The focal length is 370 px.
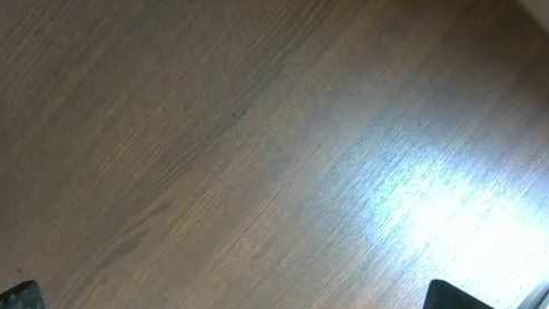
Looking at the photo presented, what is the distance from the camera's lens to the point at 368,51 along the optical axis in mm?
370

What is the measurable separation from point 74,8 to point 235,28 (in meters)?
0.143

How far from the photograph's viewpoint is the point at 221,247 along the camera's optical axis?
0.357 meters

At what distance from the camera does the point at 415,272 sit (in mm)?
404

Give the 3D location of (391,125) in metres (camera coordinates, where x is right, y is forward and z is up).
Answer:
(0.117, 0.382, 0.029)

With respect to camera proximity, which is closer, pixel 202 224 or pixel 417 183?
pixel 202 224

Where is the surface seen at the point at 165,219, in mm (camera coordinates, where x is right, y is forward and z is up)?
(-106, 343, -63)

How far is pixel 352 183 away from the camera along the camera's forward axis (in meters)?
0.379

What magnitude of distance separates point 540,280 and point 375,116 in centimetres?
27.4

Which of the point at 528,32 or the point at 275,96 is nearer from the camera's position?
the point at 275,96

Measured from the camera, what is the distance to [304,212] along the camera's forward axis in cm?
37.2

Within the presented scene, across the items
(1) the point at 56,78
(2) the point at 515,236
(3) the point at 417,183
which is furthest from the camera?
(2) the point at 515,236

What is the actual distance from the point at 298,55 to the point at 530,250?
338mm

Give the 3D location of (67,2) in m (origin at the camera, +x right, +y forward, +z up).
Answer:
(-0.183, 0.308, 0.134)

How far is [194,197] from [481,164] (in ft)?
0.993

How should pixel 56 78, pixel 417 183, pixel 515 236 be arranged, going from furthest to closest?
pixel 515 236
pixel 417 183
pixel 56 78

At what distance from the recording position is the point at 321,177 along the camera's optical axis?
1.220 ft

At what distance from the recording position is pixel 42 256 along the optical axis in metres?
0.321

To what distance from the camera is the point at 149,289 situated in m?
0.346

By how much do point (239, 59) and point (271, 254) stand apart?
194mm

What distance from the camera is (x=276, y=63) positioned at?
0.352 metres

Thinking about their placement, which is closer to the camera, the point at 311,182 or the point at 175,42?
the point at 175,42

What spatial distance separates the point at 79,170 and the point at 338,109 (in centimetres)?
25.4
